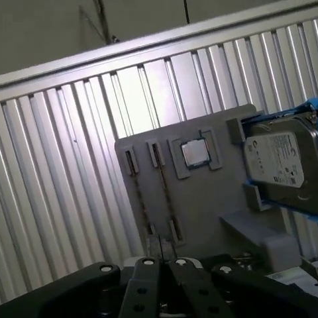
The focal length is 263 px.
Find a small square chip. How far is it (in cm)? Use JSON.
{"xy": [194, 152], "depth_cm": 35.4}
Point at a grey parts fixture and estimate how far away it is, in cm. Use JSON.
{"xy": [206, 198], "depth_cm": 36.9}
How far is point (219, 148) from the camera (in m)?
0.358
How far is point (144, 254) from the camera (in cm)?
36.9
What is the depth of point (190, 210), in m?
0.368
